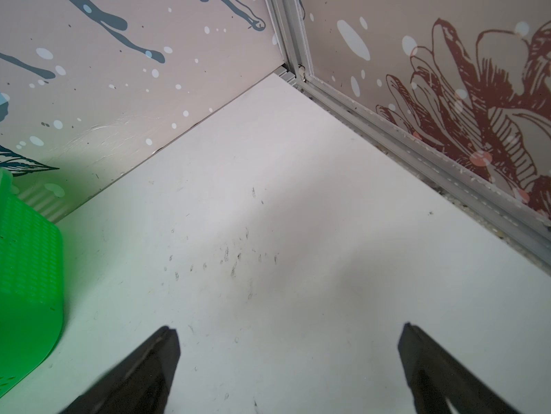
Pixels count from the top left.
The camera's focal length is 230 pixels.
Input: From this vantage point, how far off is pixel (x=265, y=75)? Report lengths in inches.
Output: 18.1 inches.
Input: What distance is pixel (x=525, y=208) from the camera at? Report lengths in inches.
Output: 8.6 inches.
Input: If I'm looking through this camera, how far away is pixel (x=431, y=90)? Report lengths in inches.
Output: 9.8 inches.
